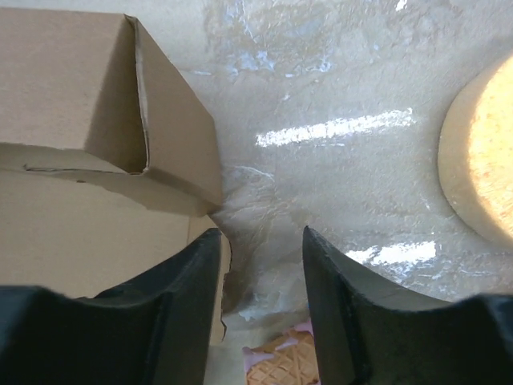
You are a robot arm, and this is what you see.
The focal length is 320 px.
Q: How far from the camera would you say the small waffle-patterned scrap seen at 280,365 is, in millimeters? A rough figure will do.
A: around 158 millimetres
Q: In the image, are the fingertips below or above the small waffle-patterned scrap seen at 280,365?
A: above
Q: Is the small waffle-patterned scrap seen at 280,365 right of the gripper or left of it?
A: right
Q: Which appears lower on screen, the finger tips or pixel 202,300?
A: pixel 202,300
